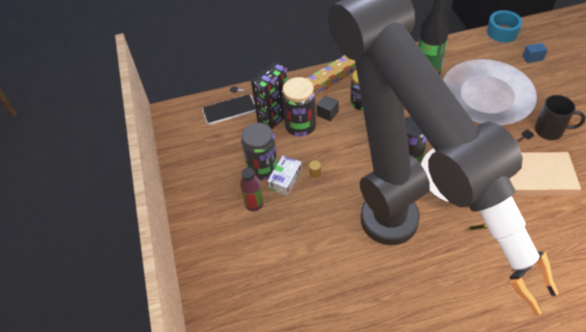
> depth of the spot at (517,85)
Measure in meters. Digits only.
1.59
> Relative to the camera, is the bottle near (251,190) nearer than the plate near (492,91)? Answer yes or no.
yes
> What's the range from the camera to the jar near (299,106) in meters? Digits only.
1.43
> what depth is the spot at (327,50) at
Measure in meters. Digits only.
2.77
